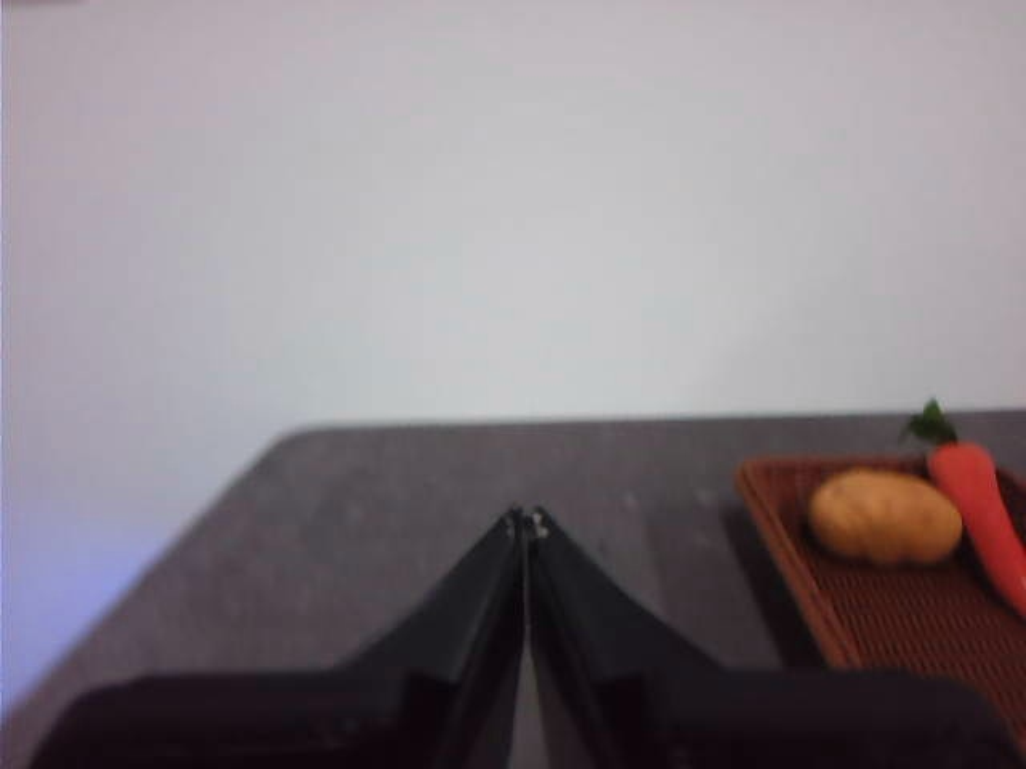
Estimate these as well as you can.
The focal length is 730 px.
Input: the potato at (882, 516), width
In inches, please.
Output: Roughly 2.4 in
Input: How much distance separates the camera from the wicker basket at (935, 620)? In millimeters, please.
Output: Roughly 439 mm
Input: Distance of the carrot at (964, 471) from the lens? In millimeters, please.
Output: Roughly 498 mm
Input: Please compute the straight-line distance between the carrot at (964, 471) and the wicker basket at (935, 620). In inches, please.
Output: Roughly 4.5 in
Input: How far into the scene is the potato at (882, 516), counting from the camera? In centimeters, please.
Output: Roughly 47.4 cm
